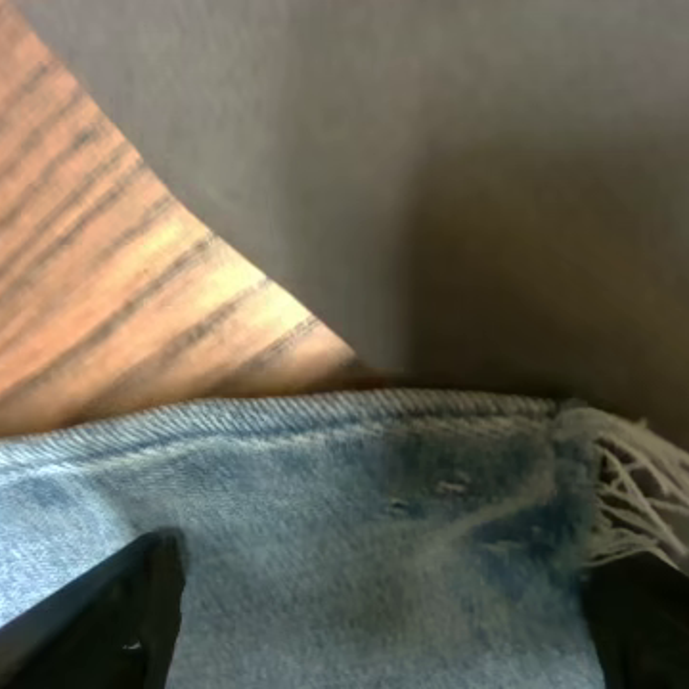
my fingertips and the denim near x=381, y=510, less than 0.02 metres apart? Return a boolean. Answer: True
